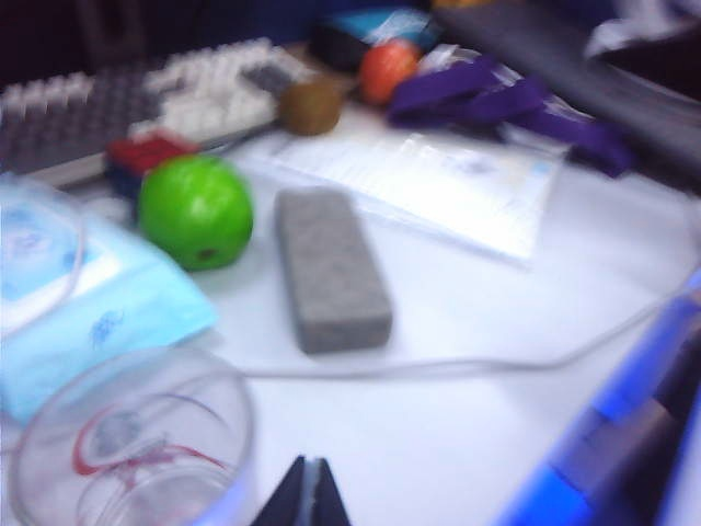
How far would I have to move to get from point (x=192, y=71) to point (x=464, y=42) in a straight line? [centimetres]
33.9 cm
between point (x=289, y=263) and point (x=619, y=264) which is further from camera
point (x=619, y=264)
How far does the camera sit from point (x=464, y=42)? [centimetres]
64.0 cm
